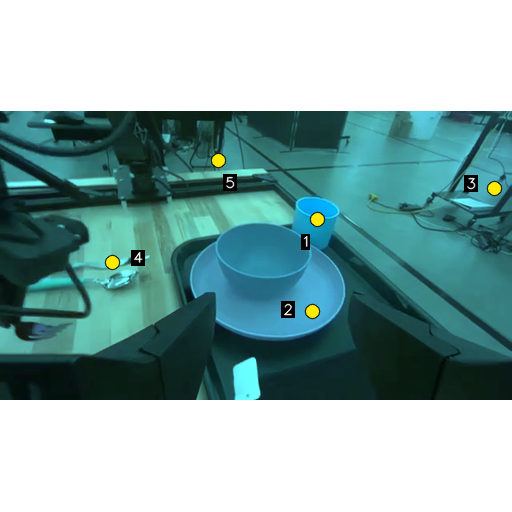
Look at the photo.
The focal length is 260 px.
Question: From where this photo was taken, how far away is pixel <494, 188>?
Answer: 317.4 cm

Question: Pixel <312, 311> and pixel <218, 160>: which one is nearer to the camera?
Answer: Pixel <312, 311>

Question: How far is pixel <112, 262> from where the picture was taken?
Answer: 47.1 cm

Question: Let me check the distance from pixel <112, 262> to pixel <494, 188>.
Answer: 425.5 cm

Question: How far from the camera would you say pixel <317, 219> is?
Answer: 49.5 cm

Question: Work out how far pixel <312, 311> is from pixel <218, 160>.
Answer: 149.6 cm

